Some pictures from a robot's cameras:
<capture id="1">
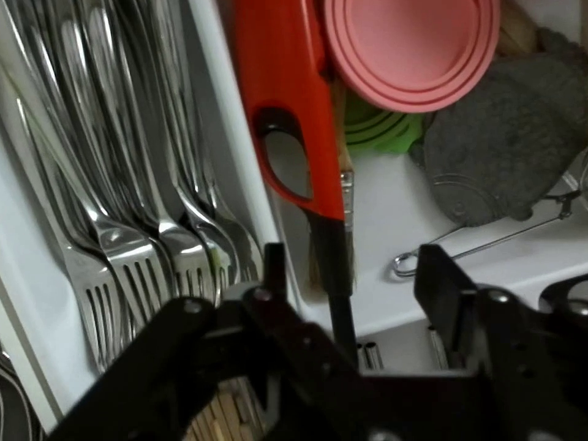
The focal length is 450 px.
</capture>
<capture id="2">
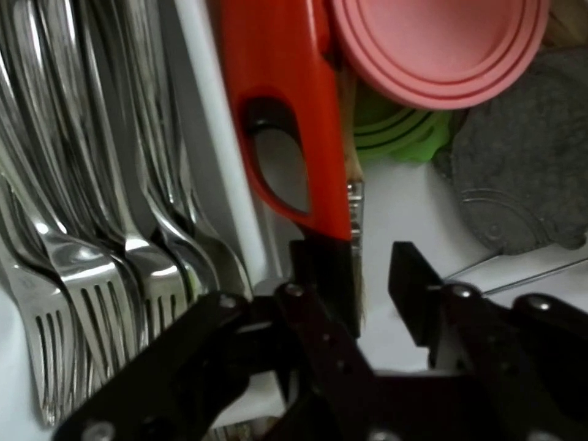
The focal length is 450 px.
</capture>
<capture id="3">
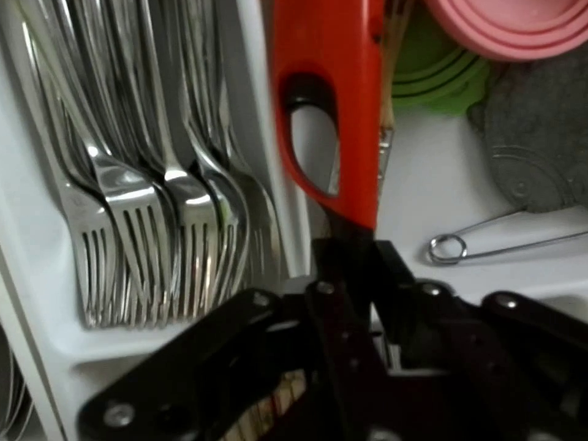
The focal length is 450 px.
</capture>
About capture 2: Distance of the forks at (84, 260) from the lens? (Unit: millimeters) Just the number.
184

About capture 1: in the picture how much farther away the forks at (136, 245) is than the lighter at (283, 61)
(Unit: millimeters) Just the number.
30

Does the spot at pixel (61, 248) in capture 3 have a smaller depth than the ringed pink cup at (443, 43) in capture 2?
nope

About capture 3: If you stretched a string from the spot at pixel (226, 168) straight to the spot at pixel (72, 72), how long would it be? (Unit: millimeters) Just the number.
74

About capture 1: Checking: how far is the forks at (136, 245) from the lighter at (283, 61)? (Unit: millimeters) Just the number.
116

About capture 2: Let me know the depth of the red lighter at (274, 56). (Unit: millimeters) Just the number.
157

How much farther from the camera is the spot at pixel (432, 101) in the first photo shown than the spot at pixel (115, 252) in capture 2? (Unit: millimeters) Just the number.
33

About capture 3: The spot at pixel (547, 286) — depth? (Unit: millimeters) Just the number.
193

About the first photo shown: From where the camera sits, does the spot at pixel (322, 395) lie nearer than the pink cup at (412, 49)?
yep

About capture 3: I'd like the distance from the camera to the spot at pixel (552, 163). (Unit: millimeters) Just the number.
211

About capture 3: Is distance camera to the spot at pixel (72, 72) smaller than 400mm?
yep

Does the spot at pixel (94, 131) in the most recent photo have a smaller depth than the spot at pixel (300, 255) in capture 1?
yep

